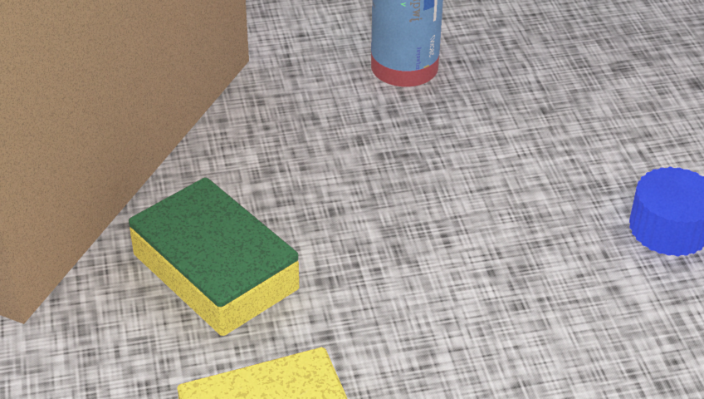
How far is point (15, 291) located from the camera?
75.6 centimetres

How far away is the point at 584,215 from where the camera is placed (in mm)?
852

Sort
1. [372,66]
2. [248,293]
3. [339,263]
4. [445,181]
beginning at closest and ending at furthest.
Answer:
[248,293]
[339,263]
[445,181]
[372,66]

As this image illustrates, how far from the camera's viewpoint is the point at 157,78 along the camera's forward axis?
84.6 centimetres

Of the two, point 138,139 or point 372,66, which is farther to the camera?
point 372,66

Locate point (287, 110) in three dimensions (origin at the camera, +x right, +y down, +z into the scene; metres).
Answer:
(-0.048, -0.066, 0.933)

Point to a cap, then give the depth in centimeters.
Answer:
(669, 211), 81.1 centimeters

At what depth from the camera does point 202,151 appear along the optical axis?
2.945ft

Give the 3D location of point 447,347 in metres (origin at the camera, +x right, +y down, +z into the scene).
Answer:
(0.058, 0.090, 0.765)

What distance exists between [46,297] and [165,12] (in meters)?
0.202

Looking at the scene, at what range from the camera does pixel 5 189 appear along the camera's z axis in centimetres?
71.4

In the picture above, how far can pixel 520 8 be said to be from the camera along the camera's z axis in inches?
40.71

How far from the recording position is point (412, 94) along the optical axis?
3.113 feet

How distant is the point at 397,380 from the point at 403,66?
0.938 feet

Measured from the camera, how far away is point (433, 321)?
781mm

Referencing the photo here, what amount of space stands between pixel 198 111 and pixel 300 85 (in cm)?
8.5

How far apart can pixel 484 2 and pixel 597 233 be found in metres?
0.279

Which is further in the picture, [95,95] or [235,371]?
[95,95]
